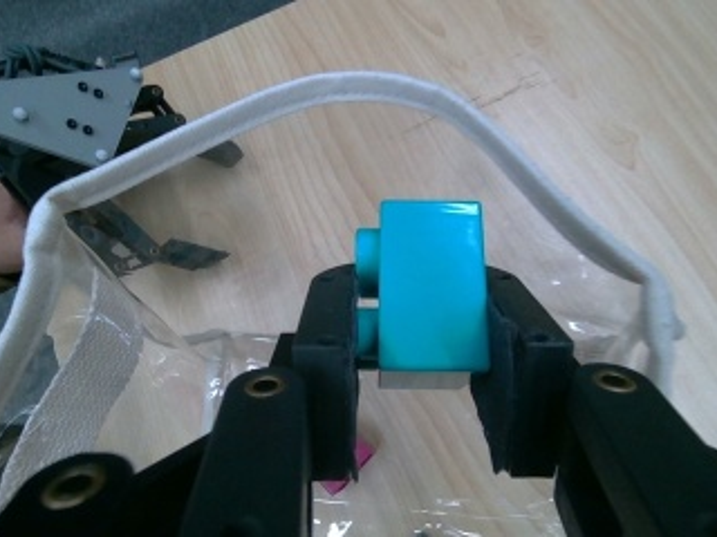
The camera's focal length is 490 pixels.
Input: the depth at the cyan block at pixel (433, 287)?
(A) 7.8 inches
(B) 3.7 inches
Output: B
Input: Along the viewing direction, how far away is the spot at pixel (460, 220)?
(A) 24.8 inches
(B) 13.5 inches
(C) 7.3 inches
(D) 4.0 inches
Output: D
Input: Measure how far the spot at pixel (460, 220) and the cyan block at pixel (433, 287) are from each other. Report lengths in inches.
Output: 0.7 inches
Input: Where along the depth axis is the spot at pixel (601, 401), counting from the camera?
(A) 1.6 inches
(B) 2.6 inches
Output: B
